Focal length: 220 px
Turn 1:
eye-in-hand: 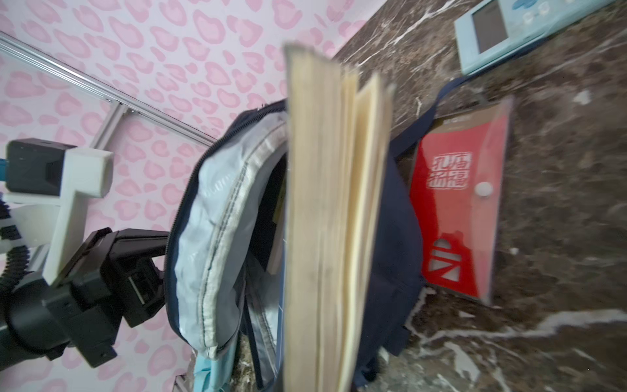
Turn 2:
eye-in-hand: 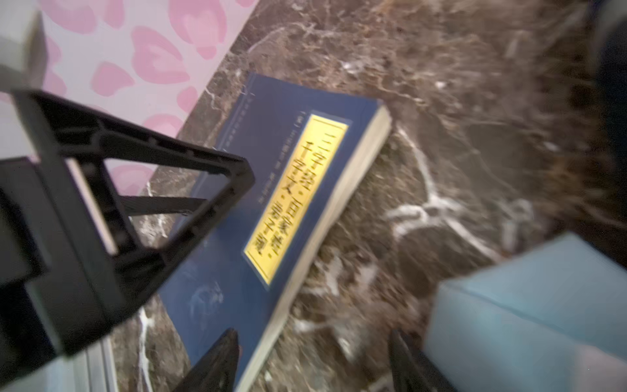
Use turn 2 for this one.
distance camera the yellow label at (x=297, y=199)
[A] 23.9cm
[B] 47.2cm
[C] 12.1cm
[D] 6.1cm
[C] 12.1cm
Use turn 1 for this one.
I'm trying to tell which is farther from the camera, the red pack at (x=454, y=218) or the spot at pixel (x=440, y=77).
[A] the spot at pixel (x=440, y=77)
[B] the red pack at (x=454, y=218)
[A] the spot at pixel (x=440, y=77)
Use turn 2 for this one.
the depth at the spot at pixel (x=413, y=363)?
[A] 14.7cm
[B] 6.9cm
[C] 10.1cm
[B] 6.9cm
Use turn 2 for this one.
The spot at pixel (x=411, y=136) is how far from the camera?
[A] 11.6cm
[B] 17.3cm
[A] 11.6cm
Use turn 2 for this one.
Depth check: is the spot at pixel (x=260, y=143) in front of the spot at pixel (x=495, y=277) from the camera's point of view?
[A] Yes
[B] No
[B] No
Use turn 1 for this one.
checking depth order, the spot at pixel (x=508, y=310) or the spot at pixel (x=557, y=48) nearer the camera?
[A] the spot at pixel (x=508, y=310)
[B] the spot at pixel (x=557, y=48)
[A] the spot at pixel (x=508, y=310)
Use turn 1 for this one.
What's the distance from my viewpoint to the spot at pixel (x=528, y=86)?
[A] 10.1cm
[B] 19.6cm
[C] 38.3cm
[B] 19.6cm
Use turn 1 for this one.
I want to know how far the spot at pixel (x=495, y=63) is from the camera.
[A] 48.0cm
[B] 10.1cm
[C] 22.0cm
[C] 22.0cm
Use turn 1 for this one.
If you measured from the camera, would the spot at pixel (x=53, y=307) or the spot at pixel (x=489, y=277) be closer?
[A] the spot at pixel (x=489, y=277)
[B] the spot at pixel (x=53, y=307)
[B] the spot at pixel (x=53, y=307)
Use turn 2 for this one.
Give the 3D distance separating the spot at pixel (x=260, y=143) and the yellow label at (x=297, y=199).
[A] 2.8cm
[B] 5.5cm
[B] 5.5cm
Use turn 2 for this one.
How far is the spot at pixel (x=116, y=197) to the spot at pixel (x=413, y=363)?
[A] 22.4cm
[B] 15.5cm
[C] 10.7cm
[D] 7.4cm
[C] 10.7cm
